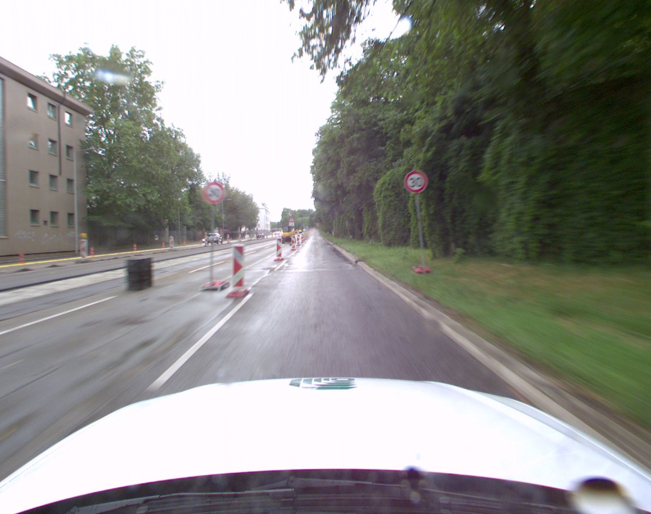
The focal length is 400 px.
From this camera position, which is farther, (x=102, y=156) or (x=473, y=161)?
(x=102, y=156)

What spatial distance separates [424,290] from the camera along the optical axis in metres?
8.70

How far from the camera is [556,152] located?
31.1 feet

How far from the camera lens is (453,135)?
1499cm

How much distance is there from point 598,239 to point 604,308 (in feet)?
13.5

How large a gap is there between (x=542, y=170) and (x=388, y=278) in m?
4.77

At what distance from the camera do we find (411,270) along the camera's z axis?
11.3 m

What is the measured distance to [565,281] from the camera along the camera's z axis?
7.61 m

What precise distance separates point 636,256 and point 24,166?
145ft

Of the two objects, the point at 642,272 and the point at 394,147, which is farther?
the point at 394,147

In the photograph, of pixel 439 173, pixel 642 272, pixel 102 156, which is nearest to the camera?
pixel 642 272

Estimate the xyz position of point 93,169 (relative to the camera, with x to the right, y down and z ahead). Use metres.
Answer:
(-28.07, -10.54, 47.08)

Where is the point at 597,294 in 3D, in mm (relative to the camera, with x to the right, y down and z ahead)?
(4080, 535, 6151)

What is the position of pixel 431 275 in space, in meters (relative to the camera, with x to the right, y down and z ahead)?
(2.73, 0.43, 10.45)

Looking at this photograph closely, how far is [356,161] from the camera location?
35.7 m

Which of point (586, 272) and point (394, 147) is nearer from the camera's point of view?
point (586, 272)

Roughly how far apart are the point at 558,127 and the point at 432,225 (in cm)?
655

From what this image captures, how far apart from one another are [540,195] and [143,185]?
48809mm

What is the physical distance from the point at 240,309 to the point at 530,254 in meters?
7.17

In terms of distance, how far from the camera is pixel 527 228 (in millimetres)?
9834

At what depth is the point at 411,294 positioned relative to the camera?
8.53 meters

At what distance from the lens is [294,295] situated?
9.77 meters

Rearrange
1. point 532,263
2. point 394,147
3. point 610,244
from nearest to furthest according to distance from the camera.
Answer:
1. point 610,244
2. point 532,263
3. point 394,147
